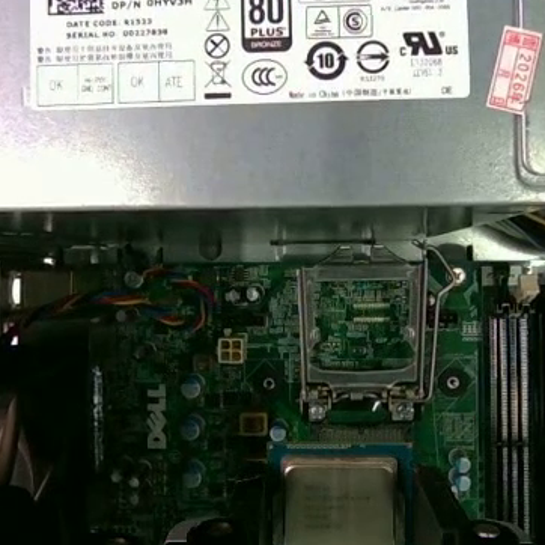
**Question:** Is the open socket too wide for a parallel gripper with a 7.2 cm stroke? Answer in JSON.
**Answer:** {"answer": false}

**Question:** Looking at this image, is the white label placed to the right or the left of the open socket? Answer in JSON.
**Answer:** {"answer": "left"}

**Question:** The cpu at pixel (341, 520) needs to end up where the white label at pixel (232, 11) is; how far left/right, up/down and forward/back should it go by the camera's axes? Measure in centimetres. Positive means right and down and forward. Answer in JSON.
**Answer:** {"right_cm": -2.2, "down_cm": -11.1, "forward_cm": -4.6}

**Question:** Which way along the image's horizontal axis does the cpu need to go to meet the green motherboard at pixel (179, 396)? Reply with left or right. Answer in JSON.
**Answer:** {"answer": "left"}

